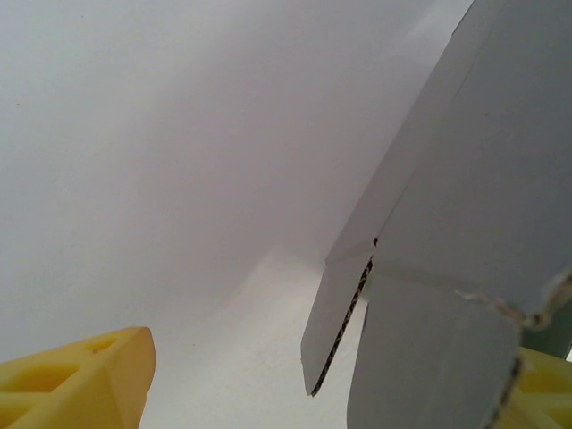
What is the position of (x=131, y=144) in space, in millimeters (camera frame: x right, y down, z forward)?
(-100, -47, 232)

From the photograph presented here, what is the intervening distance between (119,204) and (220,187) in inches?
2.62

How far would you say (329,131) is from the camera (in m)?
0.224

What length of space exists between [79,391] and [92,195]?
19.1 centimetres

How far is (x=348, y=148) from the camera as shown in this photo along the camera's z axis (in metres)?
0.221

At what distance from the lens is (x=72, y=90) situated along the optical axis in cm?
24.3

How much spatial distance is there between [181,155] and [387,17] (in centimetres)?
16.8

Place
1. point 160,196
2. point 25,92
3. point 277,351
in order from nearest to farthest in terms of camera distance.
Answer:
1. point 277,351
2. point 160,196
3. point 25,92

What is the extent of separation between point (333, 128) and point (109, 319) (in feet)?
0.597

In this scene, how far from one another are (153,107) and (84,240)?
0.098 m

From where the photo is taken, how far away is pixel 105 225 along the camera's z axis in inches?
8.76

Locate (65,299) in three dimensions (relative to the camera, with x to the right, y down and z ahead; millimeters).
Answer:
(-134, 53, 215)

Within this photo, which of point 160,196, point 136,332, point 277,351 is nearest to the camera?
point 136,332

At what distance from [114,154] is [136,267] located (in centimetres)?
7.8

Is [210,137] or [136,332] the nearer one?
[136,332]

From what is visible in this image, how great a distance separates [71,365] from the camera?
2.80 inches

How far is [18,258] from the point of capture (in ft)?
0.730

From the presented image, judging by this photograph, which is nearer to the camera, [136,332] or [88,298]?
[136,332]

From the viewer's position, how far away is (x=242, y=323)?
8.06 inches

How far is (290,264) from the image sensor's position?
0.687 ft

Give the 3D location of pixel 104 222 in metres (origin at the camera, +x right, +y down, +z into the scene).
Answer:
(-0.114, 0.005, 0.223)

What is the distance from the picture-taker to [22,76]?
249 millimetres
